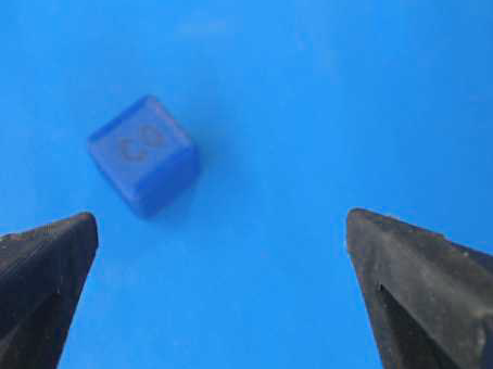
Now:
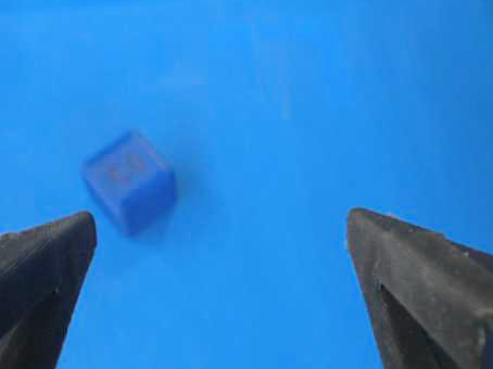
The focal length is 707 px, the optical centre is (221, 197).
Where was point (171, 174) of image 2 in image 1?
[191, 148]
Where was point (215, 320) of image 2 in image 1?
[242, 316]
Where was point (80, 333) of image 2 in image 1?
[91, 331]
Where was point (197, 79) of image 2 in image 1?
[220, 30]
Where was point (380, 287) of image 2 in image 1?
on the gripper
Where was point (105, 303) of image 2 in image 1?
[118, 296]
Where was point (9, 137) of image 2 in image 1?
[5, 100]
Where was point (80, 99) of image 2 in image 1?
[86, 54]
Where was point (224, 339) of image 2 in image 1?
[252, 338]
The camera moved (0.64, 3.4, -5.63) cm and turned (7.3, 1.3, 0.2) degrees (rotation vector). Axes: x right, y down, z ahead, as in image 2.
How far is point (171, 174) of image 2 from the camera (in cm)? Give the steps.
Same point in image 1: (191, 148)
Lens distortion: small
Without the rotation = (191, 148) rotated by (-7.3, -1.3, -0.2) degrees = (175, 238)
Shift in y = 238 - 174 = 64 px
Pixels from centre = 238 - 197 = 41 px
Depth = (focal length * move down - pixels from centre * move ahead) / shift = (707 * 3.4 - 41 * (-5.63)) / 64 = (2403.8 - (-230.83)) / 64 = 2634.63 / 64 = 41.2 cm
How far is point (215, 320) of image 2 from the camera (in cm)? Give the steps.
Same point in image 1: (242, 316)
Lens distortion: small
Without the rotation = (242, 316) rotated by (-7.3, -1.3, -0.2) degrees = (227, 411)
Shift in y = 411 - 320 = 91 px
Pixels from centre = 411 - 197 = 214 px
Depth = (focal length * move down - pixels from centre * move ahead) / shift = (707 * 3.4 - 214 * (-5.63)) / 91 = (2403.8 - (-1204.82)) / 91 = 3608.62 / 91 = 39.7 cm
